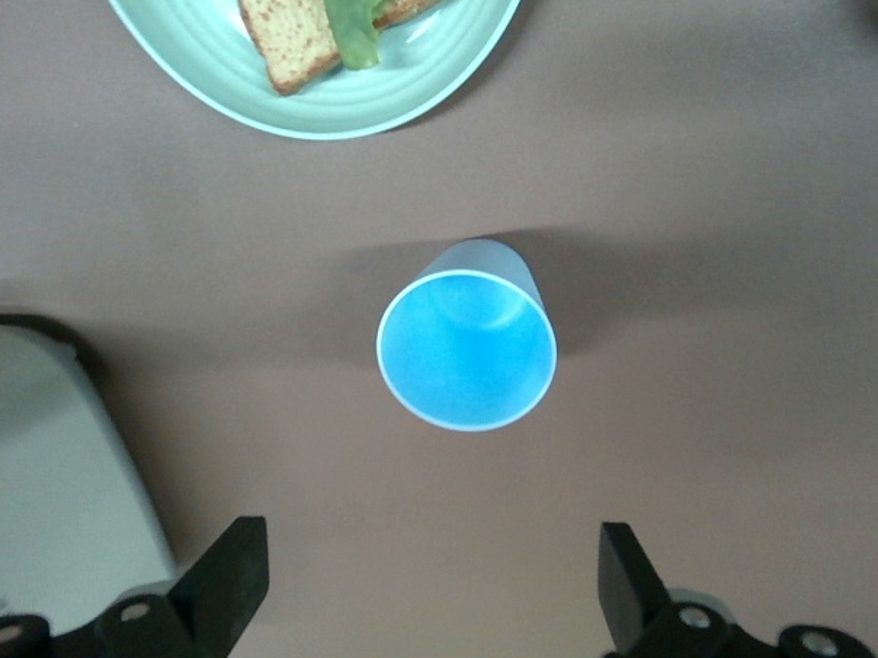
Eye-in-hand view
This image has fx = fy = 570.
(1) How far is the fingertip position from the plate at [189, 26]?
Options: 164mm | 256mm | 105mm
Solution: 256mm
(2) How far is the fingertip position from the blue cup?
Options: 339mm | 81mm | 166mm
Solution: 166mm
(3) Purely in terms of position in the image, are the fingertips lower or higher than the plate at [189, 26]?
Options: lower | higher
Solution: lower
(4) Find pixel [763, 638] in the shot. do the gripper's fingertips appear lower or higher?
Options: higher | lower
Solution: higher
